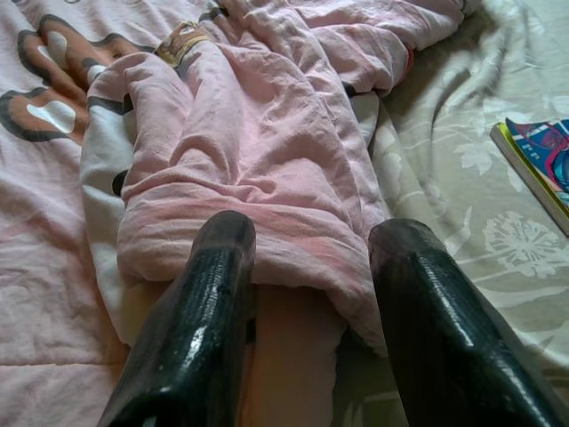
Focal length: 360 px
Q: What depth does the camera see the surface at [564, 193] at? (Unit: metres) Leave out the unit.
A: 0.298
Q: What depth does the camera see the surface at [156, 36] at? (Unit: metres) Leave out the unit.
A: 0.373
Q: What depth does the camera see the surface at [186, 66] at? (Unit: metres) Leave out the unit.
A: 0.260
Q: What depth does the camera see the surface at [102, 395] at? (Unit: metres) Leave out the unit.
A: 0.179
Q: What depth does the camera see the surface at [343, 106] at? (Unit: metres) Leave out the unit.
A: 0.265
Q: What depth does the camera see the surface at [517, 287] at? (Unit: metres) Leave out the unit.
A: 0.251
